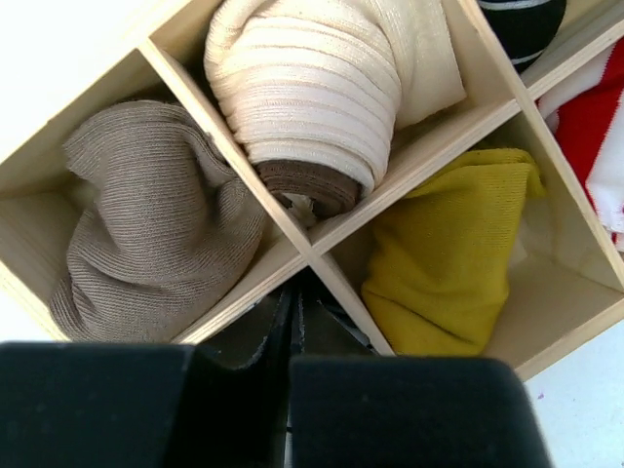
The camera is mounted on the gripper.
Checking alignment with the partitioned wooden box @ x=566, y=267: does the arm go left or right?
right
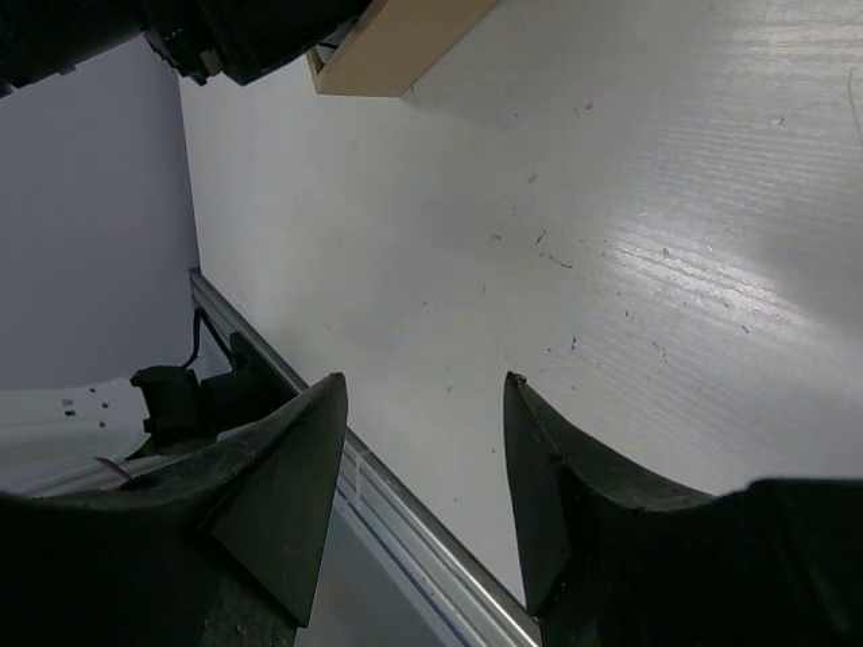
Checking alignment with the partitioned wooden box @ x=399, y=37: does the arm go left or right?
left
